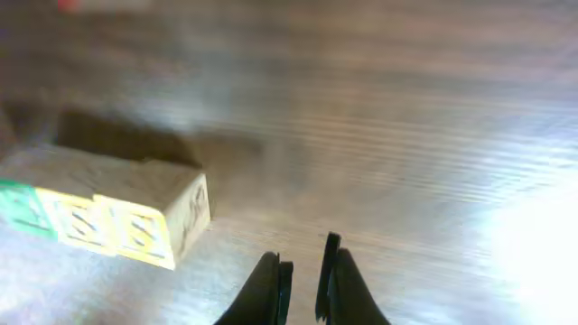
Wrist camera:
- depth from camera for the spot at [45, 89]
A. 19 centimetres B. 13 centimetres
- B
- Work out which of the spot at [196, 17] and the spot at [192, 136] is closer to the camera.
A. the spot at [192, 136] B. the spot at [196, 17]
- B
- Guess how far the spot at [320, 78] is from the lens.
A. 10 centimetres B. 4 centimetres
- A
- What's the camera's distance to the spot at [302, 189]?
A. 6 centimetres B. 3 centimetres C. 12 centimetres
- C
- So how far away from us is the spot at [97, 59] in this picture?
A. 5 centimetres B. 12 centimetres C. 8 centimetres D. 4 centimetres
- B
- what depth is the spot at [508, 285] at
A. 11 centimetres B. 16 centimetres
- A
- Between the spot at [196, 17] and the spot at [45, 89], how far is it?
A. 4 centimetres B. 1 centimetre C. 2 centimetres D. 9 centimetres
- D
